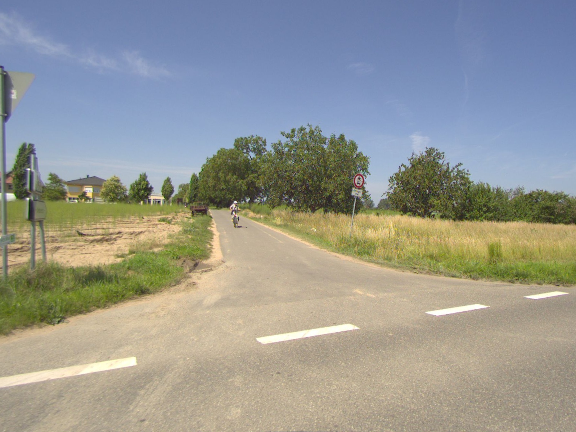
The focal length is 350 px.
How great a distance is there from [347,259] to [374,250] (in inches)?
53.7

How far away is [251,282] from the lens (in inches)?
314

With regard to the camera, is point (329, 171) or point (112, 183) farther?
point (112, 183)

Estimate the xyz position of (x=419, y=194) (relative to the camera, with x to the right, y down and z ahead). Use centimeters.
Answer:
(1317, -210, 3516)

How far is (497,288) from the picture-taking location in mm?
8010

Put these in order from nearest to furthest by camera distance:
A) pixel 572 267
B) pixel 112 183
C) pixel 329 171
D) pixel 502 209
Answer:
pixel 572 267 < pixel 329 171 < pixel 502 209 < pixel 112 183

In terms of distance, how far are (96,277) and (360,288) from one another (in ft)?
17.7

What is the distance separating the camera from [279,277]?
27.9 feet

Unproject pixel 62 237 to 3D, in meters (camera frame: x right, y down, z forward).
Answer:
(-8.07, 0.72, 12.99)

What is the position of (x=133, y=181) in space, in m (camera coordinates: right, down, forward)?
(-34.51, -7.33, 80.73)

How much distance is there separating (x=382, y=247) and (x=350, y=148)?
1777cm

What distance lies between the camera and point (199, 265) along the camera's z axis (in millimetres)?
10506

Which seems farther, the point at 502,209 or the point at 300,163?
the point at 502,209

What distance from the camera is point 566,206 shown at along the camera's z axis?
42.2 meters

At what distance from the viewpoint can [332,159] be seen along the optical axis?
30456 mm

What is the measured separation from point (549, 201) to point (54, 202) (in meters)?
55.3

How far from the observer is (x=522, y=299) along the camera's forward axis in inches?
273

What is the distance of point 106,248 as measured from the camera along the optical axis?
38.3 feet

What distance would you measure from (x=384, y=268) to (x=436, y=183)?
27.5 metres

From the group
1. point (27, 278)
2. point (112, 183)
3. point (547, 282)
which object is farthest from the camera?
point (112, 183)

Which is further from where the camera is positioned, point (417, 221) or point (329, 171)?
point (329, 171)

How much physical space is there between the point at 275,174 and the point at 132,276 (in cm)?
2356

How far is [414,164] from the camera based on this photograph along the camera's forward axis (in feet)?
118
